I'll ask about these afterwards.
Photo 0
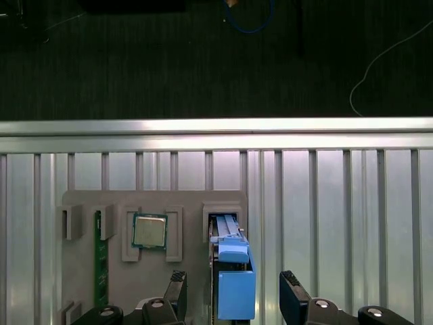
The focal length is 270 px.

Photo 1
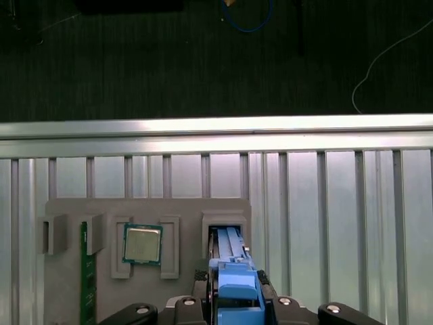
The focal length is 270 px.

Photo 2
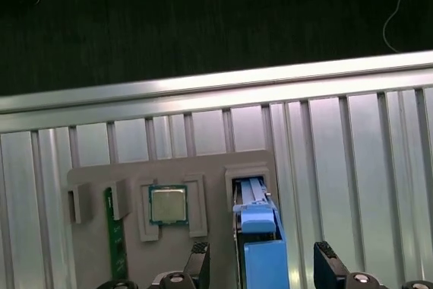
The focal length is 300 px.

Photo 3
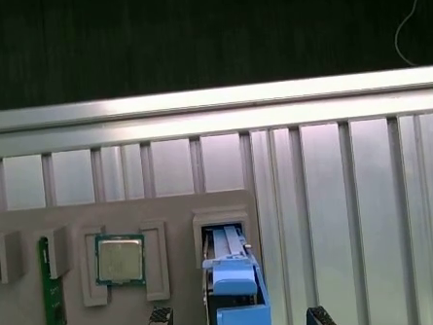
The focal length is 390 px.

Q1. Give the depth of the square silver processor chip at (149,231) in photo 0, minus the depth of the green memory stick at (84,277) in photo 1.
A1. 4.0 cm

